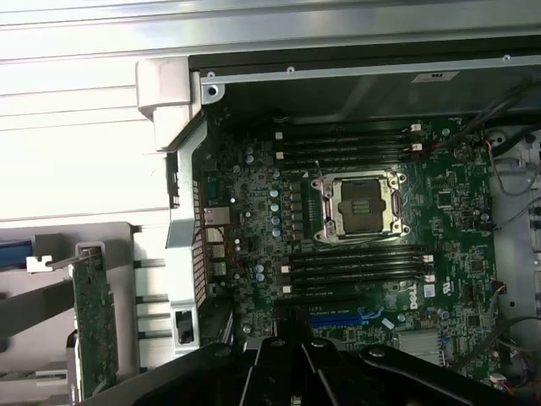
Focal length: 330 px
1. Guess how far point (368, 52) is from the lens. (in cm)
21.1 centimeters.
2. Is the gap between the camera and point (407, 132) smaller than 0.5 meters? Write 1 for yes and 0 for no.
1
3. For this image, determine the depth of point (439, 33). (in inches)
14.5 inches.
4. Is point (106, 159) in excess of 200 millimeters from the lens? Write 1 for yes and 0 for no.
1
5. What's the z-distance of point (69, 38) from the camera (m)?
0.373 meters.
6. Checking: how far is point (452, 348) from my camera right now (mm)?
353 millimeters.
